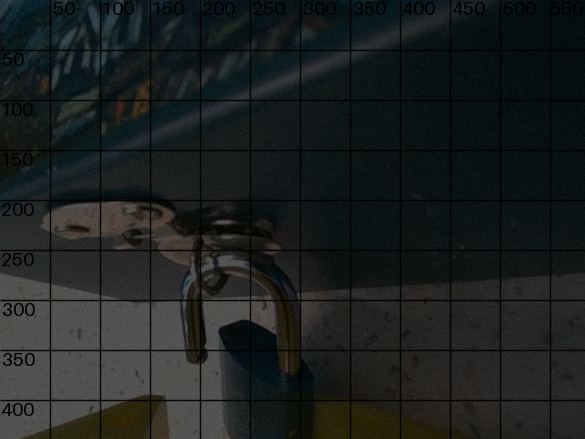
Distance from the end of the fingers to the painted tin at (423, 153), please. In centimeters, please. It measures 6.8 cm.
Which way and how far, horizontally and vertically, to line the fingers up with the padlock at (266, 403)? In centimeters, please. Move the gripper 0.5 cm right and 0.8 cm up.
